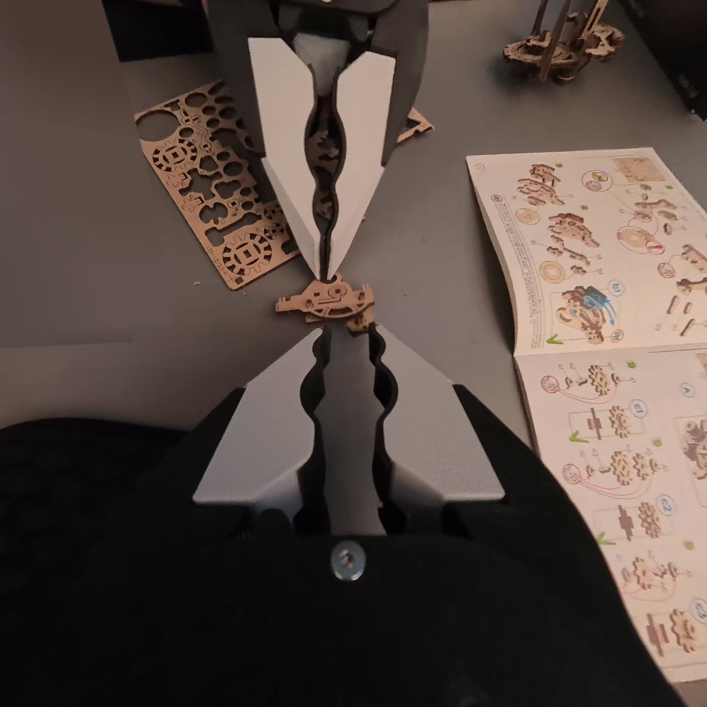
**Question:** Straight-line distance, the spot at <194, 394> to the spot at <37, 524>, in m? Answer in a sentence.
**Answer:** The real-world distance between the spot at <194, 394> and the spot at <37, 524> is approximately 0.079 m.

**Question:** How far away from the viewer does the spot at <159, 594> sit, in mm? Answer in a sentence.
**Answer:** Relative to the camera, the spot at <159, 594> sits at a depth of 46 mm.

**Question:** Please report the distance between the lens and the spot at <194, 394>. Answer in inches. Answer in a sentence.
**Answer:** In camera coordinates, the spot at <194, 394> has a depth of 6.5 in.

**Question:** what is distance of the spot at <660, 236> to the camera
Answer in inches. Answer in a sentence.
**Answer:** From where the picture was taken, the spot at <660, 236> is about 7.2 in away.

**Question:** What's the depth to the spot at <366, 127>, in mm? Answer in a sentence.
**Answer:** The estimated depth of the spot at <366, 127> from the camera is 140 mm.

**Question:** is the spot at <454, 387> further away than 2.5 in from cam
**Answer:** yes

